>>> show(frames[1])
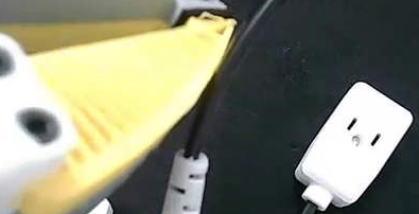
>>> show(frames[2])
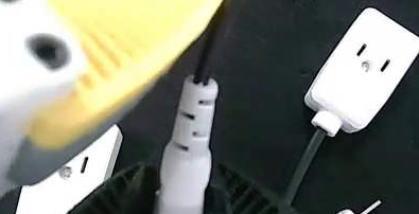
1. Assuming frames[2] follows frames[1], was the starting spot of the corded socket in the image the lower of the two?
yes
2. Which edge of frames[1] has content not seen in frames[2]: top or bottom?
top
